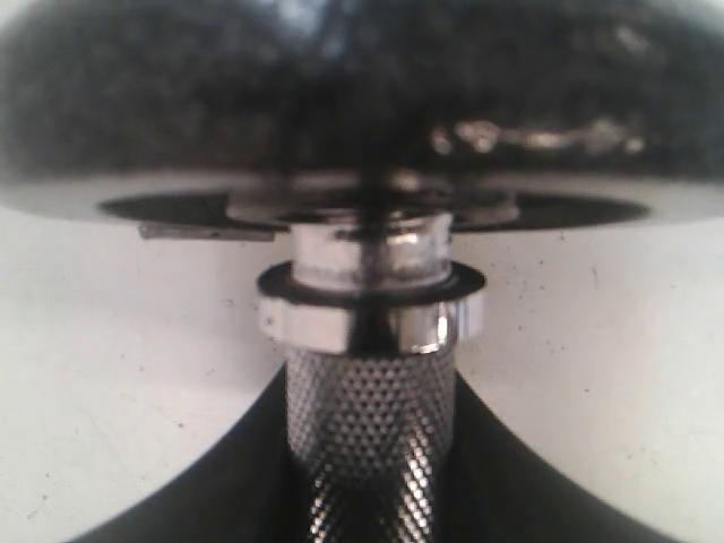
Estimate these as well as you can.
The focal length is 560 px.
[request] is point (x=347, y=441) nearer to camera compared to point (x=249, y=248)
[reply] Yep.
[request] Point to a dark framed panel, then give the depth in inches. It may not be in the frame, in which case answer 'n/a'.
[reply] n/a
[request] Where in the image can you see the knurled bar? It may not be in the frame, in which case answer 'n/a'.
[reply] (x=369, y=419)
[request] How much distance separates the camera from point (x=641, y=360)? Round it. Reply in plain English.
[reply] From the lens, point (x=641, y=360) is about 5 inches away.
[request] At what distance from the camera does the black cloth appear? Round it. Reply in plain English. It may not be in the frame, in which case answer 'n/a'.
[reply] n/a
